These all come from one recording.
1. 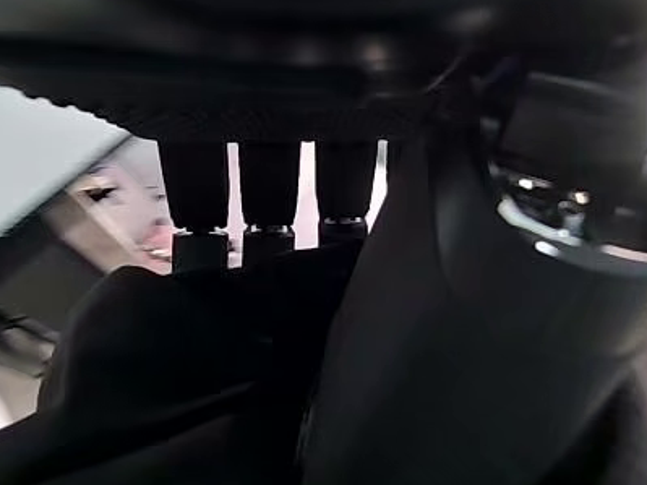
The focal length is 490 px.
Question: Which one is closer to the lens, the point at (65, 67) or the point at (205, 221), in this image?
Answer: the point at (65, 67)

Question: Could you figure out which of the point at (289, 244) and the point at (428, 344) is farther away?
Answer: the point at (289, 244)

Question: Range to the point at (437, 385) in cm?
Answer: ~7.1 centimetres

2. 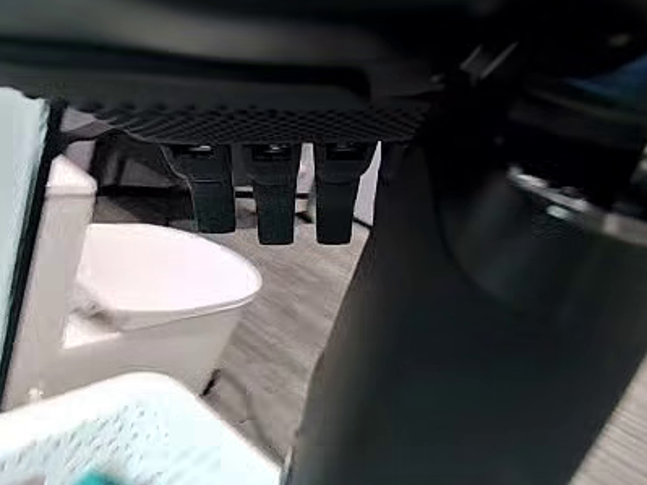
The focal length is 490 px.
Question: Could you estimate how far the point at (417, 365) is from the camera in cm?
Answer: ~6.8 centimetres

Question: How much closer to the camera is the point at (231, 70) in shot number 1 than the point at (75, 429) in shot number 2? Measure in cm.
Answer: 22.0 centimetres

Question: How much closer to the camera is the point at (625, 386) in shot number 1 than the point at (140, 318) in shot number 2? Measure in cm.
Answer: 66.8 centimetres

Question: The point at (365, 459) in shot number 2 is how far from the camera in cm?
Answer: ~7.6 centimetres

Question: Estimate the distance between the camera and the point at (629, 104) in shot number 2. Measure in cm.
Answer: ~5.9 centimetres

